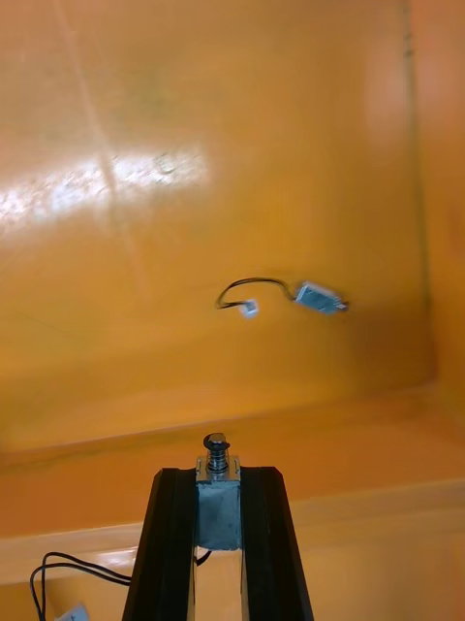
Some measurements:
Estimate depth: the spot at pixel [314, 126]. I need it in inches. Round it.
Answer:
7 in.
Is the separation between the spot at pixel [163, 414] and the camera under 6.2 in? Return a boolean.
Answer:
False
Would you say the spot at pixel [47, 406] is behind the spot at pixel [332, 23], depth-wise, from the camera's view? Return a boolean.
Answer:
True
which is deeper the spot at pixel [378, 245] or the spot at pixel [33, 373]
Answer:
The spot at pixel [33, 373].
